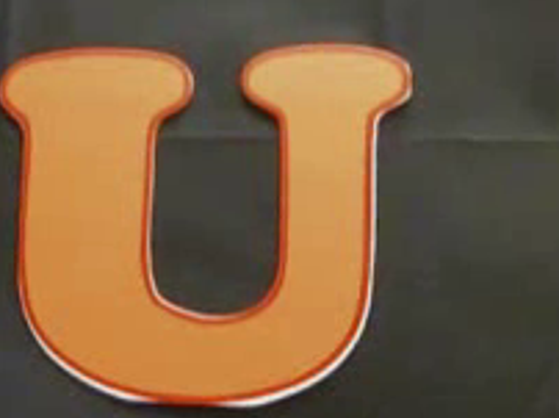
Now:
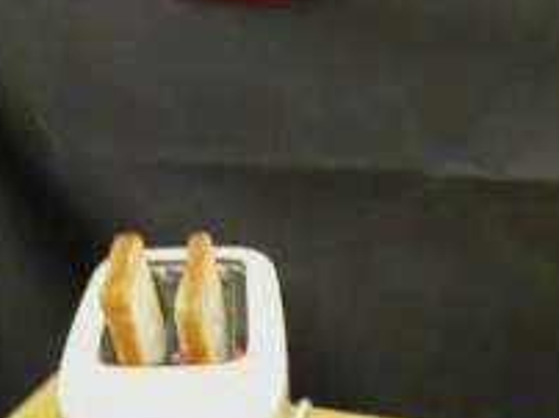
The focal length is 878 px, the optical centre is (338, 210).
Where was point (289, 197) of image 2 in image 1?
out of view
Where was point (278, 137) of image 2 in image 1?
out of view
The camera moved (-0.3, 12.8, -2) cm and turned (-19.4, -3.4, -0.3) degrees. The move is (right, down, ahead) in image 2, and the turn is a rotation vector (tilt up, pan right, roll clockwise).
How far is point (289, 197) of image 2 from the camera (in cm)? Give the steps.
Same point in image 1: out of view, so can't triangulate
Depth ~ 70.0 cm
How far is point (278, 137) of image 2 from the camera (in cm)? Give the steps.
Same point in image 1: out of view, so can't triangulate
Depth ~ 68.5 cm
